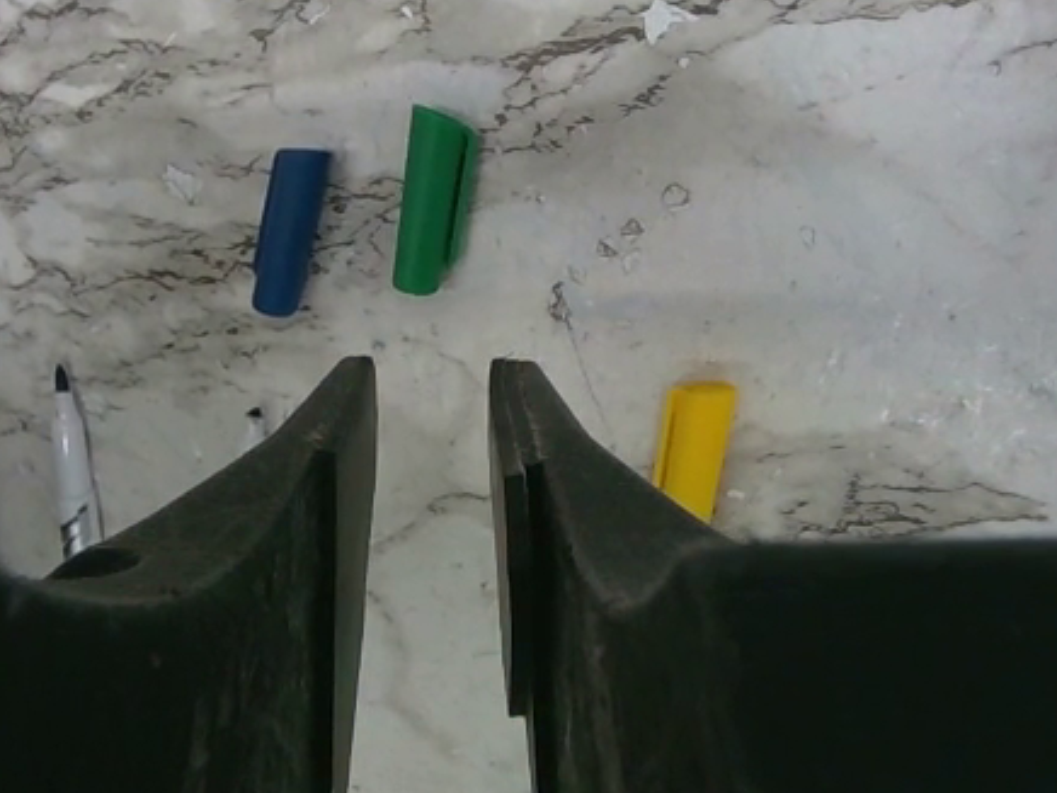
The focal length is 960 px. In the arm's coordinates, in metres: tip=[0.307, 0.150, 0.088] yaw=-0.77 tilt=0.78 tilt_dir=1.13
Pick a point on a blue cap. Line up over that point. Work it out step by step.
Blue cap: at (289, 231)
Where the gripper would land: (538, 293)
Offset right in the image: about -0.056 m
Offset up in the image: about 0.014 m
Image right, in the arm's axes = (cos(yaw), sin(yaw)) = (cos(-0.77), sin(-0.77)) = (0.718, -0.696)
Image up, in the arm's axes = (-sin(yaw), cos(yaw)) = (0.696, 0.718)
Move = offset right * image right + offset up * image up = -0.056 * (0.718, -0.696) + 0.014 * (0.696, 0.718) = (-0.030, 0.049) m
New position = tip + move = (0.307, 0.150) + (-0.030, 0.049) = (0.277, 0.199) m
Distance to move = sqrt((-0.030)^2 + 0.049^2) = 0.057 m
Lined up already (within 0.02 m)? 0.057 >= 0.02, so no
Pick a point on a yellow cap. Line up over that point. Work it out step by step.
Yellow cap: at (692, 445)
Where the gripper would land: (538, 293)
Offset right in the image: about 0.036 m
Offset up in the image: about -0.030 m
Image right, in the arm's axes = (cos(yaw), sin(yaw)) = (cos(-0.77), sin(-0.77)) = (0.718, -0.696)
Image up, in the arm's axes = (-sin(yaw), cos(yaw)) = (0.696, 0.718)
Move = offset right * image right + offset up * image up = 0.036 * (0.718, -0.696) + (-0.030) * (0.696, 0.718) = (0.005, -0.047) m
New position = tip + move = (0.307, 0.150) + (0.005, -0.047) = (0.312, 0.103) m
Distance to move = sqrt(0.005^2 + (-0.047)^2) = 0.047 m
Lined up already (within 0.02 m)? 0.047 >= 0.02, so no
